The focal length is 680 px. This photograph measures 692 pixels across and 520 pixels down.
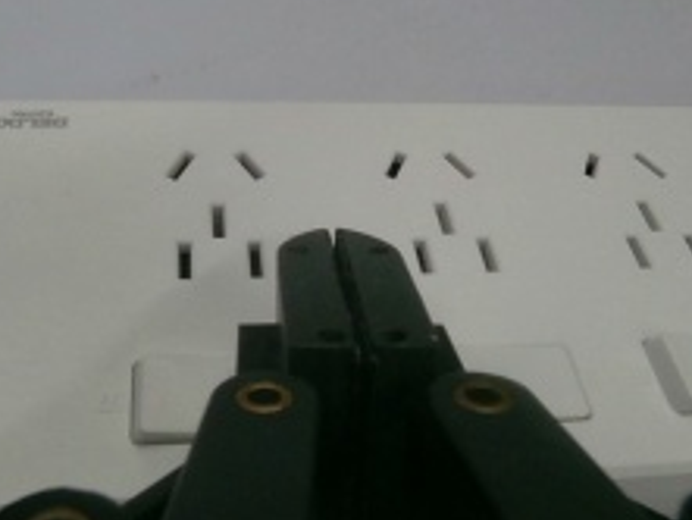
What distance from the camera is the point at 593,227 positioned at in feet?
0.47

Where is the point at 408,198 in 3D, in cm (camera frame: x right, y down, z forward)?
(1.2, -1.2, 13.7)

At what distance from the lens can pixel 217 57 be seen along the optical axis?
0.631 feet

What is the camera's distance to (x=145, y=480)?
0.10 metres

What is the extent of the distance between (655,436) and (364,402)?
61 mm

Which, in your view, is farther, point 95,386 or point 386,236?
point 386,236

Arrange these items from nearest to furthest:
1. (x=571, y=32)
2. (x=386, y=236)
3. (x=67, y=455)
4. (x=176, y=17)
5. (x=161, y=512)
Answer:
1. (x=161, y=512)
2. (x=67, y=455)
3. (x=386, y=236)
4. (x=176, y=17)
5. (x=571, y=32)

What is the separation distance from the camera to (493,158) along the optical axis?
0.489 ft

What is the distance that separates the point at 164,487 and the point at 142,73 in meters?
0.14

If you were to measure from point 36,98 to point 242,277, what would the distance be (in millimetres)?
93

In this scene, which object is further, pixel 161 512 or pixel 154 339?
pixel 154 339

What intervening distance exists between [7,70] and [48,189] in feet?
0.24

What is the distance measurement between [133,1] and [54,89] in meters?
0.05

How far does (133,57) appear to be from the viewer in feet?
0.61

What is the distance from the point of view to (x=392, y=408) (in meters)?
0.08

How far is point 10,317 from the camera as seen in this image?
106 mm

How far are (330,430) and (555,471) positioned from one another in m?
0.03

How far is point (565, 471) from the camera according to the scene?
2.50 inches

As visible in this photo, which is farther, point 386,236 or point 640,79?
point 640,79

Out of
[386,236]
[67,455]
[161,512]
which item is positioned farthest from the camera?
[386,236]

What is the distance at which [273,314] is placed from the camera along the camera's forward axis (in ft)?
0.35

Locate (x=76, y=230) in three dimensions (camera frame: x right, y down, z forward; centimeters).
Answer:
(-4.9, -0.5, 11.8)

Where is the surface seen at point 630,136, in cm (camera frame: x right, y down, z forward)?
(6.4, -2.8, 16.1)
